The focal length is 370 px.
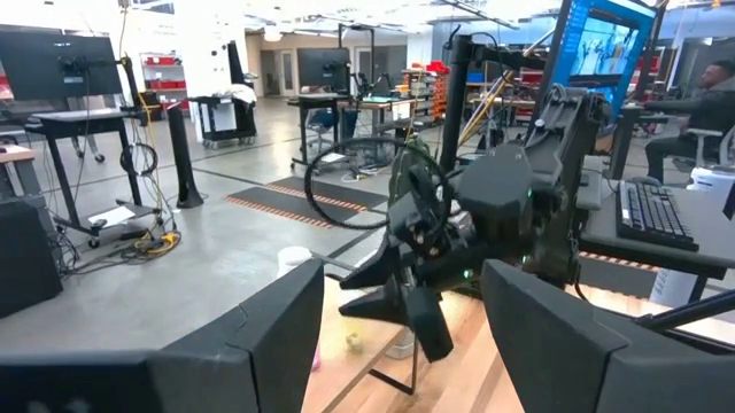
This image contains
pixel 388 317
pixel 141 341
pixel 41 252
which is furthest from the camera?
pixel 41 252

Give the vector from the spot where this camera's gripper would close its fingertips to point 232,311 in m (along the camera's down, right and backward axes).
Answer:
(0.001, -0.037, 0.037)

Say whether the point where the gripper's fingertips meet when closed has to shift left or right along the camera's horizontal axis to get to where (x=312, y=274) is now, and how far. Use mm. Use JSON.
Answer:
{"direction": "left", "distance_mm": 24}

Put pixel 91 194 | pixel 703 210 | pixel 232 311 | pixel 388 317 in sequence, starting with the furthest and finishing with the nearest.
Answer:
pixel 91 194, pixel 703 210, pixel 388 317, pixel 232 311

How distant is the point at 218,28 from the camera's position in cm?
502.3

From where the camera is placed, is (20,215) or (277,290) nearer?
(277,290)

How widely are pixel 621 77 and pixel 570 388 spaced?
4.704 feet

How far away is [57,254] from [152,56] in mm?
3388

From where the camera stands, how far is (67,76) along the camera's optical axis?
2477 mm

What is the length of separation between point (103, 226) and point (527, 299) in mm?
3387

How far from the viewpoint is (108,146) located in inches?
155.80

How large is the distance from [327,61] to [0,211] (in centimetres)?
312.0

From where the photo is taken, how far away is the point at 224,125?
5.42m

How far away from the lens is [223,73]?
16.992 ft

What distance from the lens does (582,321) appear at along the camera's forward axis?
0.07 metres

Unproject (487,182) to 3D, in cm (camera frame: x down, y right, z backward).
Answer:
(-2.3, 10.1, -32.3)

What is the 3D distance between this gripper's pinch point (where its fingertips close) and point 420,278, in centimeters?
26.3

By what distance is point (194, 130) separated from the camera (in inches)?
232.88

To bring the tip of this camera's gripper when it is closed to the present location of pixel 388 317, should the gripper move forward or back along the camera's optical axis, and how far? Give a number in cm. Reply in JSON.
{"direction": "forward", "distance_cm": 26.8}

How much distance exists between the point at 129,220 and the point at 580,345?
11.346 ft

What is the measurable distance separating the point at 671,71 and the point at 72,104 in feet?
19.07

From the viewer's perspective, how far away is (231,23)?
511.9 cm

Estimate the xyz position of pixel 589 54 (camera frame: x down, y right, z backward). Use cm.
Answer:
(-39.4, 55.4, -93.1)

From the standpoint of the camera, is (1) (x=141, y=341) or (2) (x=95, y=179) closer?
(1) (x=141, y=341)

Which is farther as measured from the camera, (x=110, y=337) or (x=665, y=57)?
(x=665, y=57)

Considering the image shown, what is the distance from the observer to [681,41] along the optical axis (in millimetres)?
4074

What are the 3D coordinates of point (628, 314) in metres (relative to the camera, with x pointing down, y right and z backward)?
(0.201, 0.493, -0.703)
